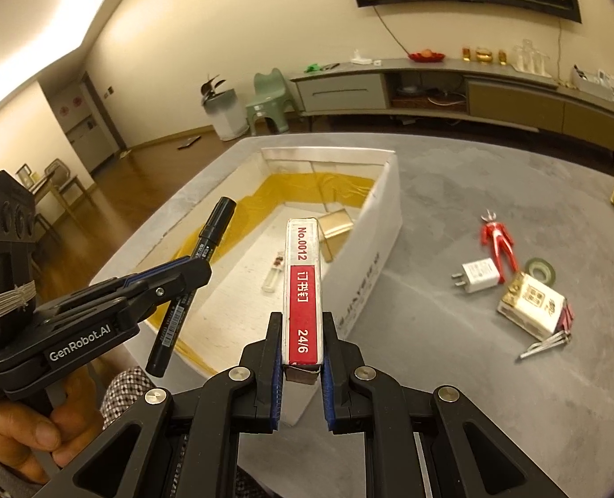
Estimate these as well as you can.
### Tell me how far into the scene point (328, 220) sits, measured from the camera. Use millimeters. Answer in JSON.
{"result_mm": 363}

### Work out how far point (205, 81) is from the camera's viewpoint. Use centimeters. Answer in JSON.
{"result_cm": 229}

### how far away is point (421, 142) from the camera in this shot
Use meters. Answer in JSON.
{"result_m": 0.54}

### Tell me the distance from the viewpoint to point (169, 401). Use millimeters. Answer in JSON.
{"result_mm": 62}

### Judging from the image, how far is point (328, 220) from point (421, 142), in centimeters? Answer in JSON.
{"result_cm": 35}

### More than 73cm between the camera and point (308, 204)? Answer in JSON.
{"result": false}

